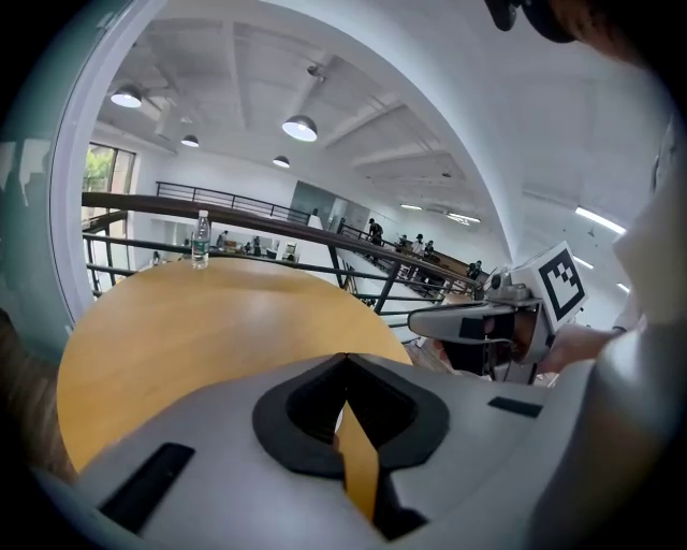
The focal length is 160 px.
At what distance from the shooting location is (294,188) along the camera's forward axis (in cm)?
564.0

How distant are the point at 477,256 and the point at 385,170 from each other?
4.702m

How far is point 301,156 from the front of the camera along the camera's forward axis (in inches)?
195.57

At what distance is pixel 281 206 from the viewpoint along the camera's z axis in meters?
5.638

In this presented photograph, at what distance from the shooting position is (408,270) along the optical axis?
4760 mm

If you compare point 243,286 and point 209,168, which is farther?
point 209,168

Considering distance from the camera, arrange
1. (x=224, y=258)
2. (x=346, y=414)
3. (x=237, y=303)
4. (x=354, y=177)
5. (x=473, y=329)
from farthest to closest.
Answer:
(x=354, y=177)
(x=224, y=258)
(x=237, y=303)
(x=346, y=414)
(x=473, y=329)

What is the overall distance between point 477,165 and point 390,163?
14.040ft

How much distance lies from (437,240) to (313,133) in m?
6.147

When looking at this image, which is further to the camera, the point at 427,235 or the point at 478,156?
the point at 427,235

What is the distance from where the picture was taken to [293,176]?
17.925 feet

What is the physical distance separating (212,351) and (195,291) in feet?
0.833

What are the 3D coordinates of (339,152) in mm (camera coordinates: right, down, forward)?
(-177, -4474, 5182)

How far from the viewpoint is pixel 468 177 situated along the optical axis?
1.503m

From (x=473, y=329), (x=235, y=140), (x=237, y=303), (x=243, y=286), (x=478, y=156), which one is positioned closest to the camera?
(x=473, y=329)

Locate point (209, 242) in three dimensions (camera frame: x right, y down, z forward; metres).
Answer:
(-0.544, -0.122, 0.536)

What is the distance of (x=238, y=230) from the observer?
16.154ft

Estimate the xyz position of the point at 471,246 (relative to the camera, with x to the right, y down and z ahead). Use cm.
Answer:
(487.9, -99.2, 522.3)

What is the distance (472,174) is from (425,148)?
264.1 cm

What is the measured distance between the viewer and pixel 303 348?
0.387 metres

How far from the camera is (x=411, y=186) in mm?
5501

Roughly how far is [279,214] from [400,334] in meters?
5.859

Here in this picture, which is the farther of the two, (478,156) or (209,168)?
(209,168)
